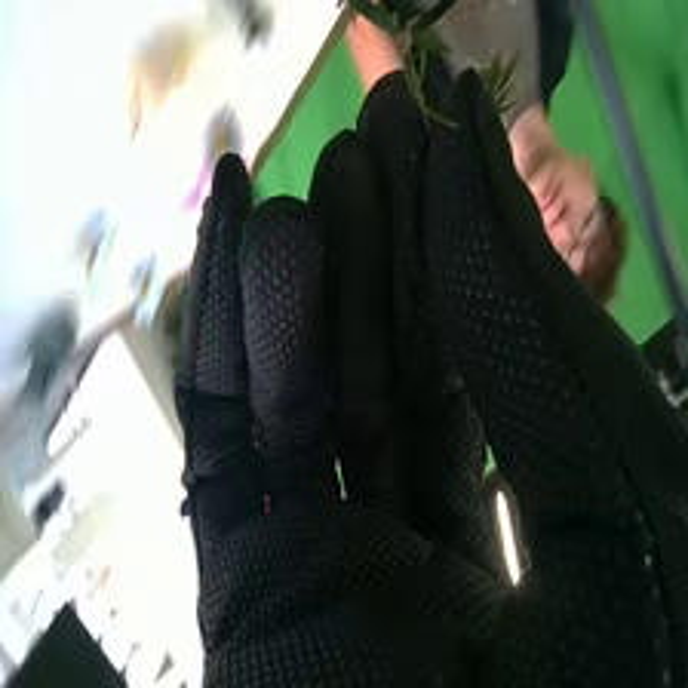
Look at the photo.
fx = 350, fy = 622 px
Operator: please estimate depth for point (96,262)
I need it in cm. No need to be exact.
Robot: 26 cm
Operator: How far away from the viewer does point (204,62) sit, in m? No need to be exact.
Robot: 0.23 m
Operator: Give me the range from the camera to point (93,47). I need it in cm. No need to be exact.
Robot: 15 cm
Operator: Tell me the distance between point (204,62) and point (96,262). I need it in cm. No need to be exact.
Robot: 12 cm
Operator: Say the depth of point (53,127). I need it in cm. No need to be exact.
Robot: 16 cm
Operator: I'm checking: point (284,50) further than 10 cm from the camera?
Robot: yes
